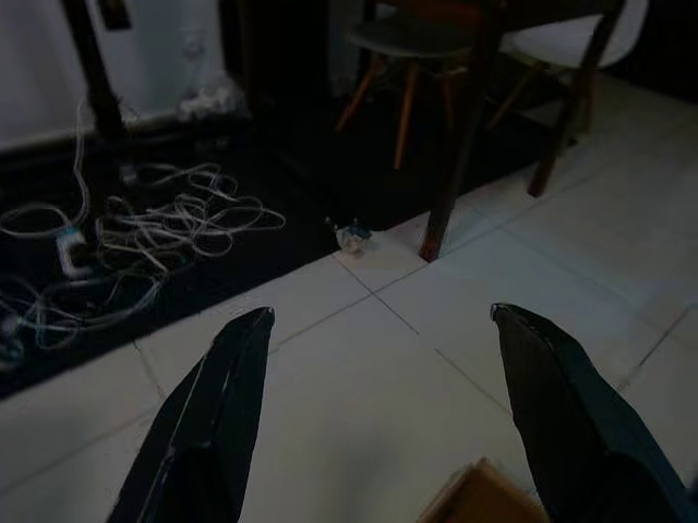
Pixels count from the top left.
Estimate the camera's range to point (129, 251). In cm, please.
115.4
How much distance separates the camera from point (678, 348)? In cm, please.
105.3
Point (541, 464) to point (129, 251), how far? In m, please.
1.232
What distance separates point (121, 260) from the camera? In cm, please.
112.8
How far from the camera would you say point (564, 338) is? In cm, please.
9.1
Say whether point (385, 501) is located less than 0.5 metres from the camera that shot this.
no
